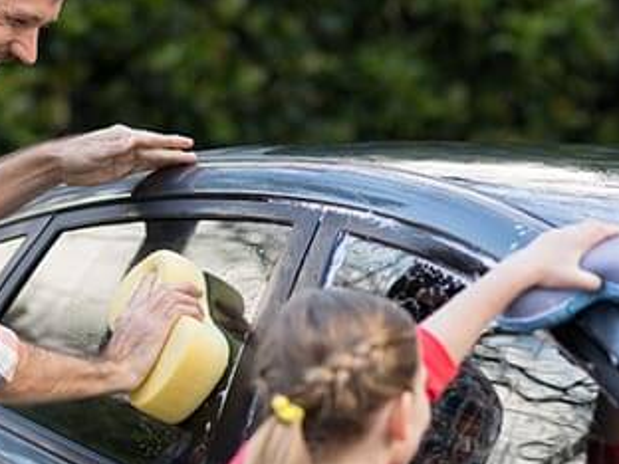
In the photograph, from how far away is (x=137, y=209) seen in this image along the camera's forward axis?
7.63 m

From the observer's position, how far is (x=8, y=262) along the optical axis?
27.5ft

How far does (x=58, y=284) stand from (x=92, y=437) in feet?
2.40

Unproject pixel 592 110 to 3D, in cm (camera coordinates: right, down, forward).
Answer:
(109, -47, 1819)

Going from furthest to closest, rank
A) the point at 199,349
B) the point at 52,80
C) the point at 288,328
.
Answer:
the point at 52,80
the point at 199,349
the point at 288,328

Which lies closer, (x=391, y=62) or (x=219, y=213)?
(x=219, y=213)

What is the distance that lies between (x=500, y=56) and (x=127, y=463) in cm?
1076

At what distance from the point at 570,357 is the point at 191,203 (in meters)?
1.69

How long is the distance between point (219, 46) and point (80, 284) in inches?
340

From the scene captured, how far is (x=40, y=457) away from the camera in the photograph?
7436 millimetres

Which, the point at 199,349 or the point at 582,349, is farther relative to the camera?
the point at 199,349

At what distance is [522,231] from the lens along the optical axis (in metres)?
5.98

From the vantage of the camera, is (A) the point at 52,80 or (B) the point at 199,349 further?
(A) the point at 52,80

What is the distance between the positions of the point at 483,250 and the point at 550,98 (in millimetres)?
11794

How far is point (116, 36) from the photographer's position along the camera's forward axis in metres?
16.1

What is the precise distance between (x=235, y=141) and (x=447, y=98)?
3.96ft

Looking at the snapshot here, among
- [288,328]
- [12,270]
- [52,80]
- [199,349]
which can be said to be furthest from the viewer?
[52,80]

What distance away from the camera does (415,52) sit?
17359mm

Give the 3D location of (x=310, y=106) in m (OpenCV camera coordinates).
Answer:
(0.00, -0.46, 17.05)

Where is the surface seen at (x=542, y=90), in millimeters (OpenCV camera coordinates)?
(877, -534, 17729)

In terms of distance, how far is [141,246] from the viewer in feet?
24.8

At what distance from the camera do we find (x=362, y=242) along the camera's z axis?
6480 mm

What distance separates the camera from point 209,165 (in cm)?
746
